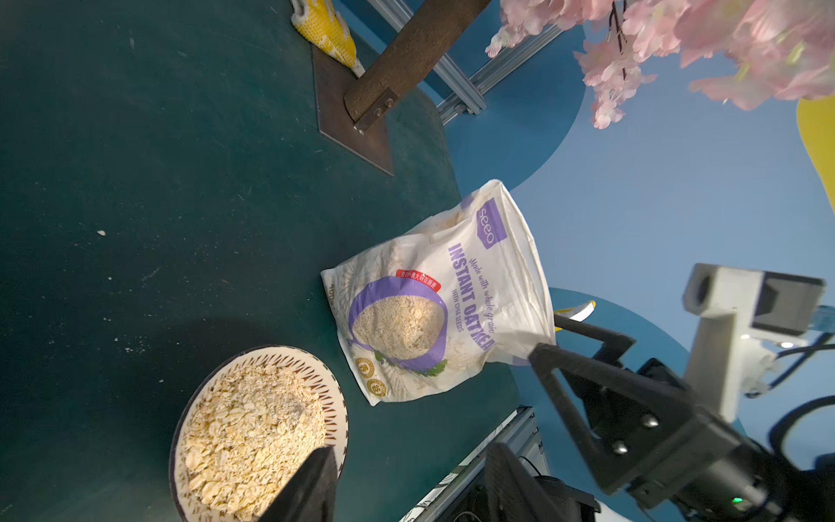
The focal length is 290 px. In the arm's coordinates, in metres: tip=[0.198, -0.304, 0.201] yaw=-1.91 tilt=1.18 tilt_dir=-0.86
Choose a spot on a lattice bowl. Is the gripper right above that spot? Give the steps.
Lattice bowl: at (291, 357)
Spot straight below the gripper: (225, 444)
Offset right in the picture ≈ 0.028 m
Offset up in the picture ≈ 0.053 m
Picture right, in the arm's axes = (cos(yaw), sin(yaw)) = (cos(-1.91), sin(-1.91)) = (-0.333, -0.943)
Picture up, in the arm's axes = (-sin(yaw), cos(yaw)) = (0.943, -0.333)
Move = offset right * picture right + offset up * picture up = 0.028 * (-0.333, -0.943) + 0.053 * (0.943, -0.333) = (0.041, -0.044) m
Target = tip + move = (0.198, -0.304) + (0.041, -0.044) = (0.239, -0.348) m
Distance to move = sqrt(0.041^2 + (-0.044)^2) = 0.060 m
Lined up (within 0.02 m)? 0.060 >= 0.02, so no
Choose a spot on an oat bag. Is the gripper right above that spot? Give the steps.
Oat bag: at (439, 299)
Spot straight below the gripper: (225, 444)
Offset right in the picture ≈ 0.093 m
Offset up in the picture ≈ 0.092 m
Picture right, in the arm's axes = (cos(yaw), sin(yaw)) = (cos(-1.91), sin(-1.91)) = (-0.333, -0.943)
Picture up, in the arm's axes = (-sin(yaw), cos(yaw)) = (0.943, -0.333)
Move = offset right * picture right + offset up * picture up = 0.093 * (-0.333, -0.943) + 0.092 * (0.943, -0.333) = (0.056, -0.118) m
Target = tip + move = (0.198, -0.304) + (0.056, -0.118) = (0.254, -0.422) m
Distance to move = sqrt(0.056^2 + (-0.118)^2) = 0.131 m
Lined up (within 0.02 m)? 0.131 >= 0.02, so no
